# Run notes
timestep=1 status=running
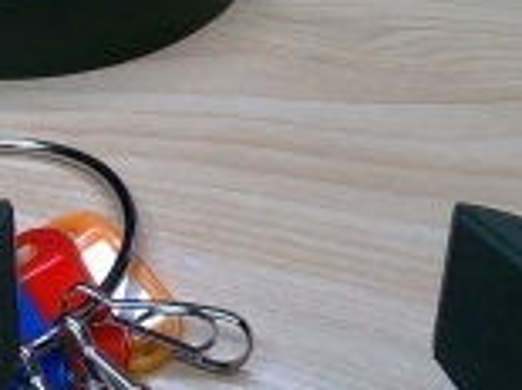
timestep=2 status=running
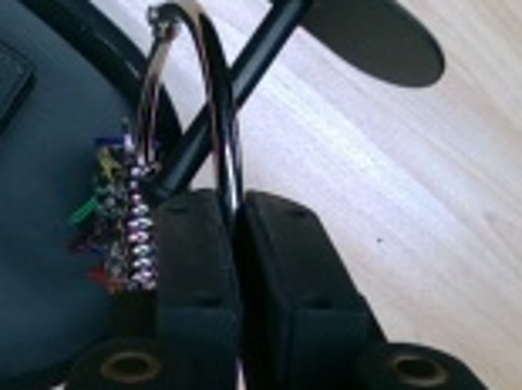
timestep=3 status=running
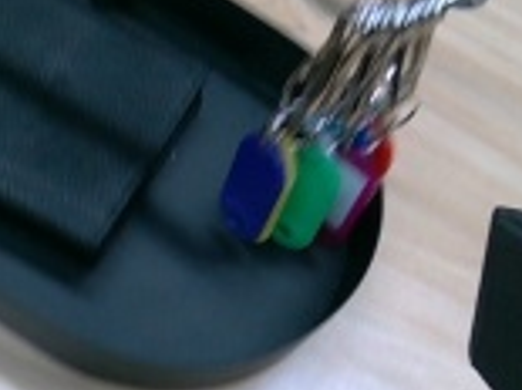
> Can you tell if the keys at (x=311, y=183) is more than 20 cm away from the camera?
yes
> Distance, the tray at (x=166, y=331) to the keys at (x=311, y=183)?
7.1 cm
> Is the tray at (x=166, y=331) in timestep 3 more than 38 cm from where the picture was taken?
no
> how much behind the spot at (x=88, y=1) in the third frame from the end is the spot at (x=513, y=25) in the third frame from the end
3.9 cm
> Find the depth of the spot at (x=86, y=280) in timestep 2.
28.6 cm
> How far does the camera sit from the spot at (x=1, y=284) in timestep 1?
8.7 cm
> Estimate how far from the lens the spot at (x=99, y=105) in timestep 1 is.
21.1 cm
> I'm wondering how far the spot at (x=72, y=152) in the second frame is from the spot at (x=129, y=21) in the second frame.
5.9 cm
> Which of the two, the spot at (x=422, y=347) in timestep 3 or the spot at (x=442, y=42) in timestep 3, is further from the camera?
the spot at (x=442, y=42) in timestep 3
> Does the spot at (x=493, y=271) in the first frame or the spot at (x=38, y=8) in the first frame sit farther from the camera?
the spot at (x=38, y=8) in the first frame
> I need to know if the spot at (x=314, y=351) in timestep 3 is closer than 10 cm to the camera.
no
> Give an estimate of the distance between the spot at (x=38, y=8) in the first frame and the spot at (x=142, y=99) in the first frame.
3.9 cm
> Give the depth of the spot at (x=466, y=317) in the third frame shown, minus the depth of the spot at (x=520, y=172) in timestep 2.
-5.5 cm
